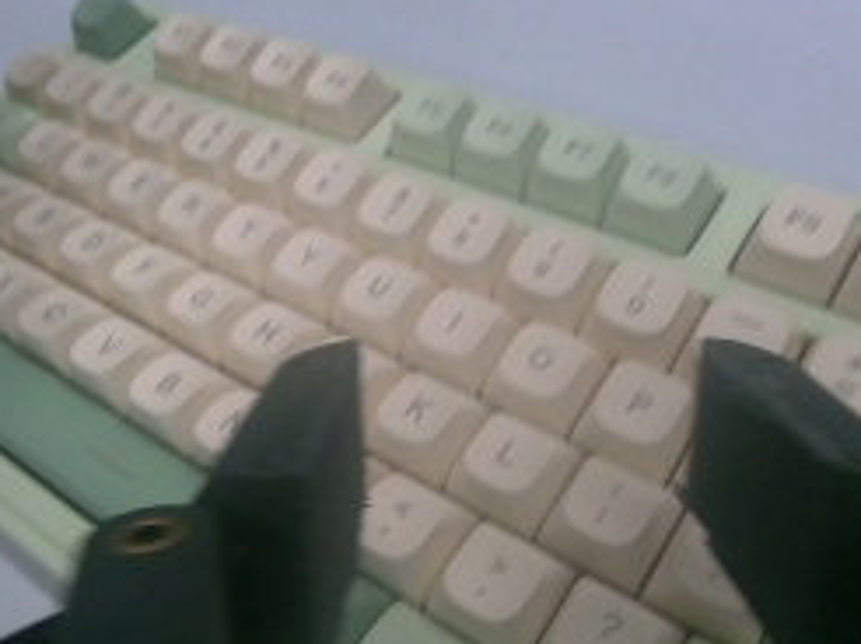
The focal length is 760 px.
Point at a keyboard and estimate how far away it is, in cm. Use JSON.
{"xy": [243, 197], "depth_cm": 17.7}
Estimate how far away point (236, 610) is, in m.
0.075
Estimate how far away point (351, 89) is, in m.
0.181
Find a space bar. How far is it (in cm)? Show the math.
Location: (75, 446)
Edge pixels: (30, 471), (82, 396)
Span in pixels = √((82 - 30)² + (471 - 396)²) = 91 px
True span ≈ 1.7 cm
Depth = focal length × true span / span in pixels = 760 × 1.7 / 91 = 14.2 cm
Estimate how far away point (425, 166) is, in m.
0.174
